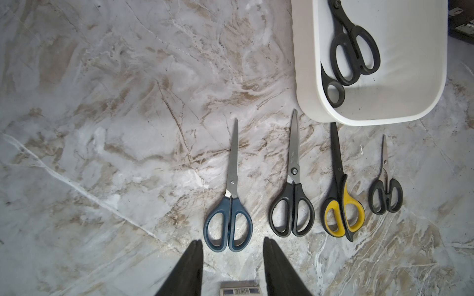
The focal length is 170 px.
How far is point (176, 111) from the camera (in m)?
0.210
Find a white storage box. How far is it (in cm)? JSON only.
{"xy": [404, 75], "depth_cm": 22.7}
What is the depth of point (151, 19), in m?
0.199
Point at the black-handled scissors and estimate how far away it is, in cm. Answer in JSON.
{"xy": [379, 186], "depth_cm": 25.8}
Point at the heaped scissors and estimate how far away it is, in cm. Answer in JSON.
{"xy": [292, 194], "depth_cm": 23.3}
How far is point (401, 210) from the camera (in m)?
0.271
